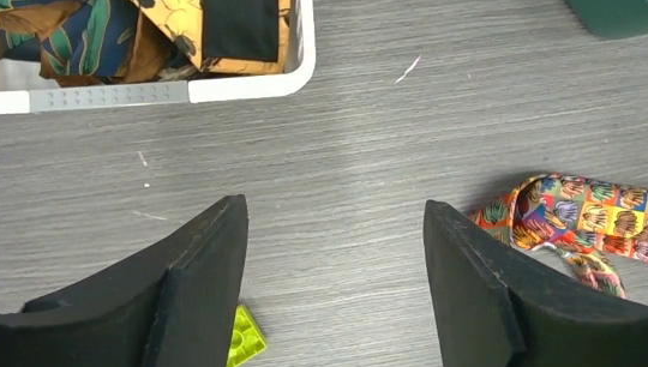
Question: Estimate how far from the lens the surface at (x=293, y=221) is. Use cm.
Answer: That's 35.4 centimeters.

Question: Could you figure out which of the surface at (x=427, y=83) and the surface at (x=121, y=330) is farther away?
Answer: I'd go with the surface at (x=427, y=83).

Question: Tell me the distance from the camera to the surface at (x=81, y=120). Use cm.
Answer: Close to 34.3 centimeters.

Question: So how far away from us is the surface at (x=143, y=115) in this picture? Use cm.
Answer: The camera is 34.4 centimeters from the surface at (x=143, y=115).

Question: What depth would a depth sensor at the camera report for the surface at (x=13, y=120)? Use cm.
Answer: Depth: 34.2 centimeters.

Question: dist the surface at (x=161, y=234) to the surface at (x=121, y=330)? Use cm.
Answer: Straight line: 29.6 centimeters.

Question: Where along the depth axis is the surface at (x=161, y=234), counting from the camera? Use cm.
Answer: The camera is 35.2 centimeters from the surface at (x=161, y=234).

